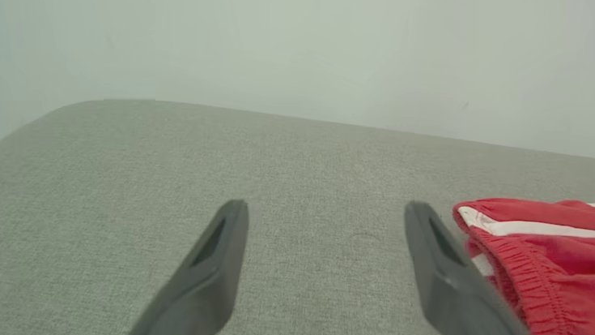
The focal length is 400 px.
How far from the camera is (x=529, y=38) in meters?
0.62

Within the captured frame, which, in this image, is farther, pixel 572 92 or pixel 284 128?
pixel 572 92

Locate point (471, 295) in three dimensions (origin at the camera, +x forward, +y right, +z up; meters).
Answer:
(0.072, 0.034, -0.025)

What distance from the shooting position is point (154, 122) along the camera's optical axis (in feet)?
1.47

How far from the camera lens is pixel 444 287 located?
77 mm

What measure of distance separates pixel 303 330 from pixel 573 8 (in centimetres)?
65.7

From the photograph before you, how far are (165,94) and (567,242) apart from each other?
0.63 m

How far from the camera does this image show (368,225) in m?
0.30

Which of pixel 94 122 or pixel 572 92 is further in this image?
pixel 572 92

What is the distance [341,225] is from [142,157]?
200 mm

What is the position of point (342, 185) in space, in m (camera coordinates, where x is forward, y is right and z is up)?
(0.346, 0.040, -0.016)

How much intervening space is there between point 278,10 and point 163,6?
18.1 cm

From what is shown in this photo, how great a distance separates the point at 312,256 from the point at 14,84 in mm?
703

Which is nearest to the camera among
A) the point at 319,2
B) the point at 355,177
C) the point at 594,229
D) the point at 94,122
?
the point at 594,229

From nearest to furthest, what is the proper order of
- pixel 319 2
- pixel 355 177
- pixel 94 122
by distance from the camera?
pixel 355 177 < pixel 94 122 < pixel 319 2

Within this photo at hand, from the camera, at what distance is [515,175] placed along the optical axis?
0.40 metres

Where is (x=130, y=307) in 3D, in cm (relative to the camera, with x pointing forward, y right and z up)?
(22.5, -9.7, -8.1)

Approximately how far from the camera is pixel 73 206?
30.0 cm

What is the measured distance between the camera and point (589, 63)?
626 mm

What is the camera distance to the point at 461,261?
83 millimetres

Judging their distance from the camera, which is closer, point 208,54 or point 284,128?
point 284,128

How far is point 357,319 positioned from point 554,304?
0.11 metres

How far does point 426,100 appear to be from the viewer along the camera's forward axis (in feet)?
2.21
